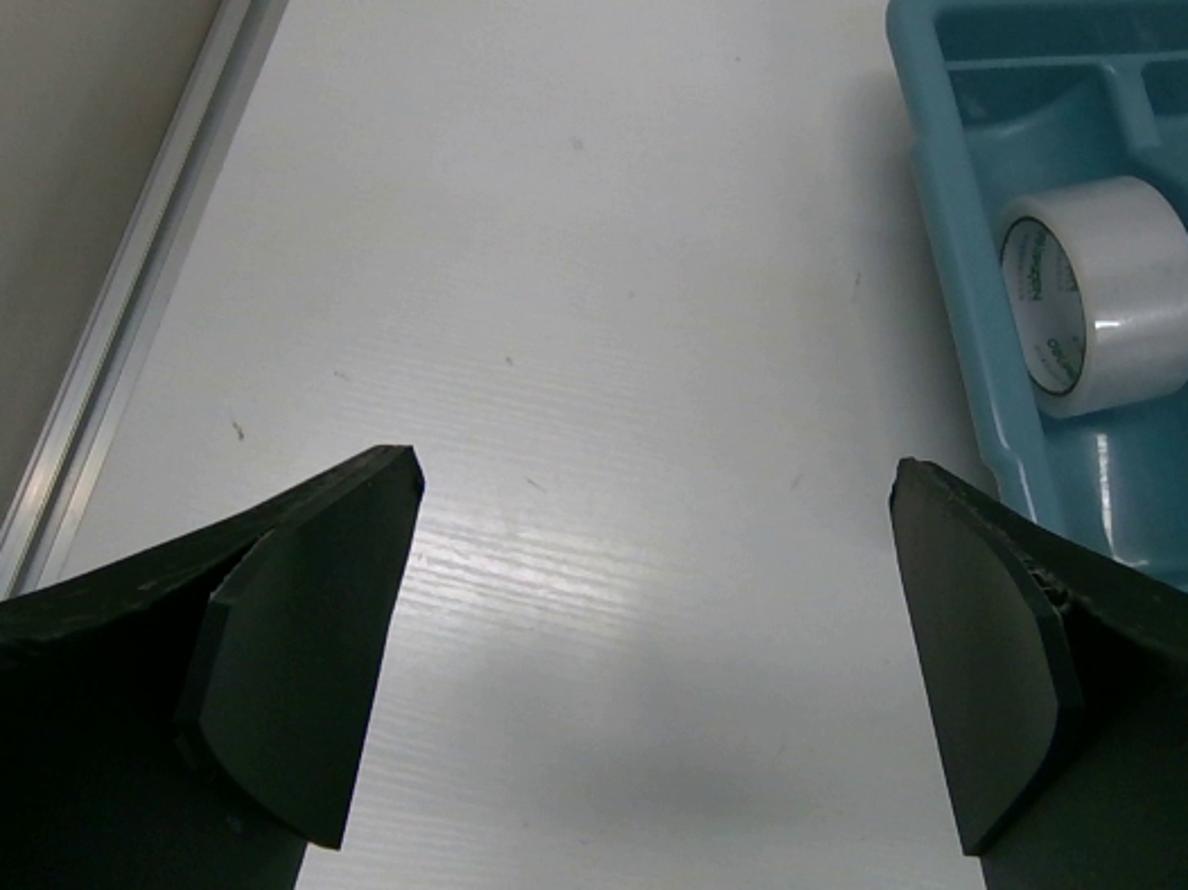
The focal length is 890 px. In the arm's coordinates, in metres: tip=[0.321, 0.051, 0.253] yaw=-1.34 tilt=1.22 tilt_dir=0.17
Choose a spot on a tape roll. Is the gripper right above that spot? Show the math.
Tape roll: at (1098, 258)
Where the gripper would land: (583, 595)
Offset right in the image ≈ 0.191 m
Offset up in the image ≈ 0.124 m
Image right, in the arm's axes = (cos(yaw), sin(yaw)) = (cos(-1.34), sin(-1.34)) = (0.229, -0.973)
Image up, in the arm's axes = (-sin(yaw), cos(yaw)) = (0.973, 0.229)
Move = offset right · image right + offset up · image up = 0.191 · (0.229, -0.973) + 0.124 · (0.973, 0.229) = (0.164, -0.157) m
Target = tip + move = (0.321, 0.051) + (0.164, -0.157) = (0.485, -0.106) m
Distance to move = √(0.164² + (-0.157)²) = 0.227 m
Lined up (within 0.02 m)? 0.227 ≥ 0.02, so no
